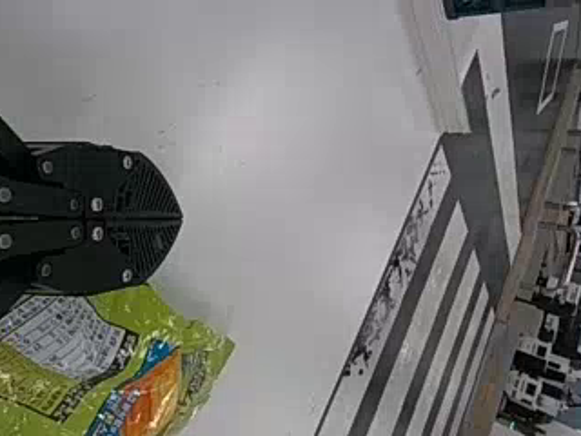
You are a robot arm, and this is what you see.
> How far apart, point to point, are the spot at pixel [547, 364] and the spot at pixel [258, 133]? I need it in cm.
952.5
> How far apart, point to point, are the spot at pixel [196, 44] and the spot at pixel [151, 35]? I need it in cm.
3.4
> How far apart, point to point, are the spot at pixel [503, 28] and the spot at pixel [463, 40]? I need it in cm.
329.8
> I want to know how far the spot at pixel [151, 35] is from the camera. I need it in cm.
23.7
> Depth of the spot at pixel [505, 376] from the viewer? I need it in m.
6.780
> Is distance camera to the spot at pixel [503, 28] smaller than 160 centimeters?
no
